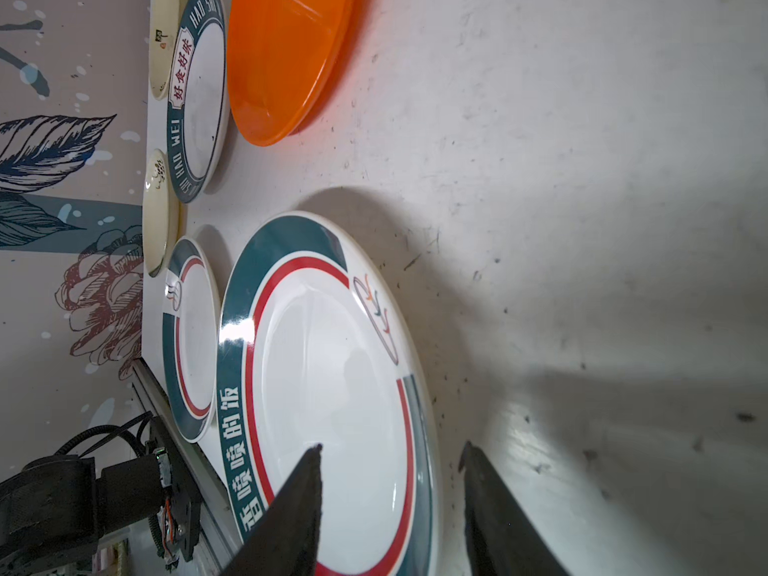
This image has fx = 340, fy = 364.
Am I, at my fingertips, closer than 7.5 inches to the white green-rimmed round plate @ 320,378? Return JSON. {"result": true}
